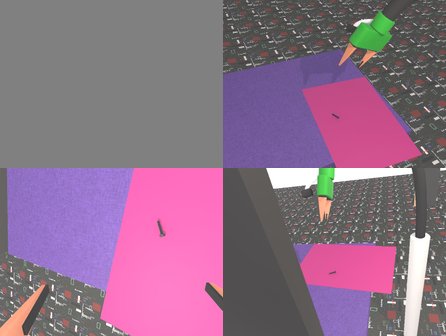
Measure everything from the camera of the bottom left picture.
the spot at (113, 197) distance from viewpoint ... 0.349 metres.
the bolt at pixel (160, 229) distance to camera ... 0.319 metres.
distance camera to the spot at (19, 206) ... 0.478 metres.
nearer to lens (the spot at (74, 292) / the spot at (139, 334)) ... The spot at (139, 334).
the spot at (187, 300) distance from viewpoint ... 0.336 metres.
